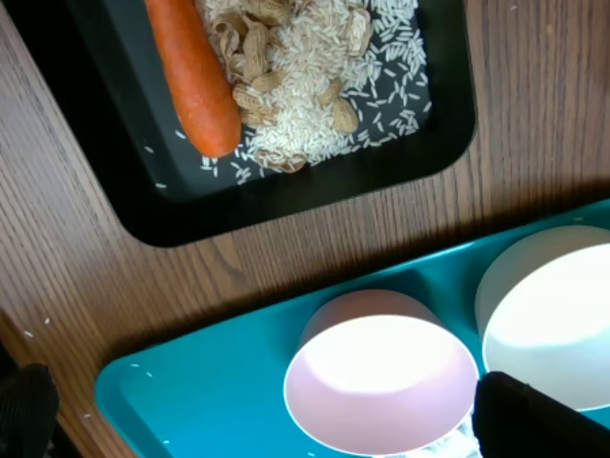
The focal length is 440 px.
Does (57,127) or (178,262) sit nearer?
(57,127)

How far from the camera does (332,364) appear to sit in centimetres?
32.4

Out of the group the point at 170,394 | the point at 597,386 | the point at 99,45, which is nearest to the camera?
the point at 99,45

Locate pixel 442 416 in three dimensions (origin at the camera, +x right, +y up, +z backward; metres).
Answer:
(0.090, -0.124, -0.297)

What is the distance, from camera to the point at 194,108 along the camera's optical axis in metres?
0.216

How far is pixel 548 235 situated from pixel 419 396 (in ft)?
0.452

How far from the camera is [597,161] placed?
265mm

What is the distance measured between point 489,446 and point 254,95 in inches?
7.15

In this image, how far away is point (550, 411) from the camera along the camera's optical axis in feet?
0.253

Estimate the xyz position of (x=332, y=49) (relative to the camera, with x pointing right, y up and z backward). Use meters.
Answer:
(0.013, 0.089, -0.221)

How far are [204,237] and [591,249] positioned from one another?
20.7 centimetres

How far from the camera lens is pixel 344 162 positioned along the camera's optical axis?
0.253 m

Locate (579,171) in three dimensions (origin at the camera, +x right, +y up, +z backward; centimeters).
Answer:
(15.8, 3.3, -26.8)

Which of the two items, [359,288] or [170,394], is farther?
[170,394]

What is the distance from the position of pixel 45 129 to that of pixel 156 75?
0.255 feet

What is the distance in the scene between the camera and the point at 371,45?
0.228 m

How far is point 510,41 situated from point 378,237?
0.127 m

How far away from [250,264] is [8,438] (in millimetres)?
219

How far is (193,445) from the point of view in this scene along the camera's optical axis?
370 mm

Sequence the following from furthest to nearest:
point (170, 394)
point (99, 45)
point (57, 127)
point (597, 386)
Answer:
point (170, 394)
point (597, 386)
point (57, 127)
point (99, 45)

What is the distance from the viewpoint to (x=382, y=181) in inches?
9.24

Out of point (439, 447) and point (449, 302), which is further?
point (439, 447)

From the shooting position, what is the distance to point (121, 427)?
33.9cm
